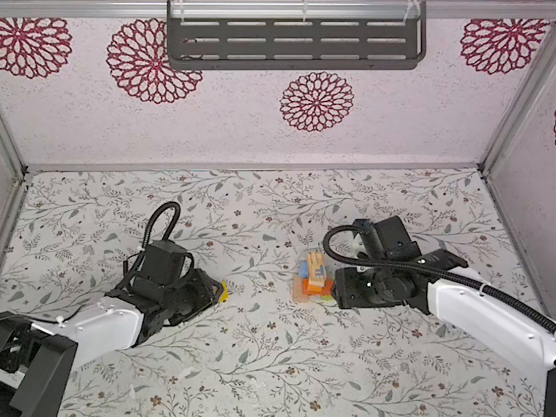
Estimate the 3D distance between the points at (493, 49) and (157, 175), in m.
0.799
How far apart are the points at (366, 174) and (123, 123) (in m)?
0.607
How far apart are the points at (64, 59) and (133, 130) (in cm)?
22.7
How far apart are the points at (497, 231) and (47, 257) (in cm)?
99.9
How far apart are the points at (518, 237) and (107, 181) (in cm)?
98.8
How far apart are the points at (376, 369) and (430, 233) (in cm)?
36.9
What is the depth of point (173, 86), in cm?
110.9
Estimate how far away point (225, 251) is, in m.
1.084
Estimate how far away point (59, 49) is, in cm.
103.3
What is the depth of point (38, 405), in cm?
46.3
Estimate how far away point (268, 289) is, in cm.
102.2
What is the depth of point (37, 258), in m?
1.070
